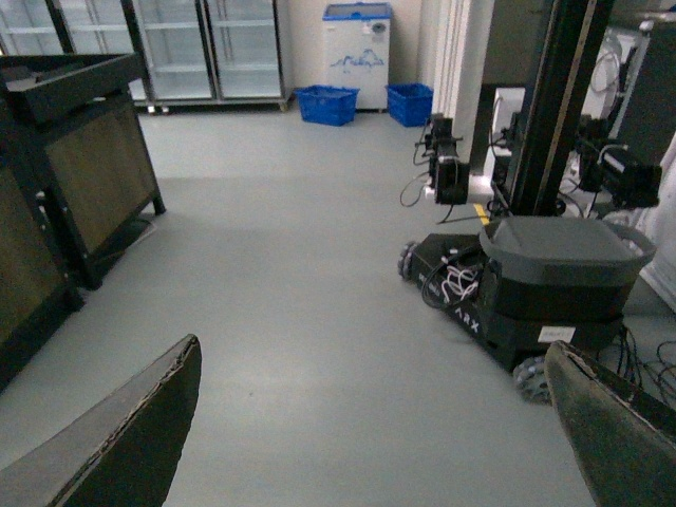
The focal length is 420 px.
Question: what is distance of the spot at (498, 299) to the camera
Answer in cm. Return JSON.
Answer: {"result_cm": 92.6}

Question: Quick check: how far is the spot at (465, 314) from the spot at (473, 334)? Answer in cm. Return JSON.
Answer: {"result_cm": 5.8}

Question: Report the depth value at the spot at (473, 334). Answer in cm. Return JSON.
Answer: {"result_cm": 112.0}

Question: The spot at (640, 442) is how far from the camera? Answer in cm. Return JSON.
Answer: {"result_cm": 7.2}

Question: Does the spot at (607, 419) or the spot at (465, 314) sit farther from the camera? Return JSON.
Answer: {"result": "spot at (465, 314)"}

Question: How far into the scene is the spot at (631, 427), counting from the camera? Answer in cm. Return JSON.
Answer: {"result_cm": 7.4}

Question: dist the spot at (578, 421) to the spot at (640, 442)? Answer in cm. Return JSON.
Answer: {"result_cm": 1.6}

